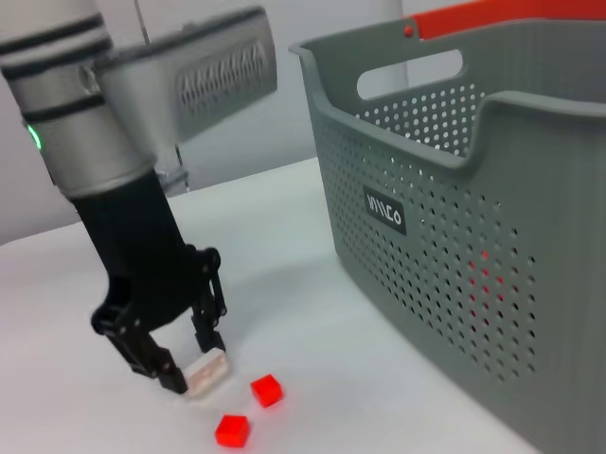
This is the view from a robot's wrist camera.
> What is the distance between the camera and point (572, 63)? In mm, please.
514mm.
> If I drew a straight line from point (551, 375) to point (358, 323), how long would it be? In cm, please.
19.1cm.
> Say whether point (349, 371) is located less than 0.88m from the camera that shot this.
Yes.
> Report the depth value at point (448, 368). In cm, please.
37.0cm.
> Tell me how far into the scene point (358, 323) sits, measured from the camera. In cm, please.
44.9cm.
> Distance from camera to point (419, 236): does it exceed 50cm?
No.
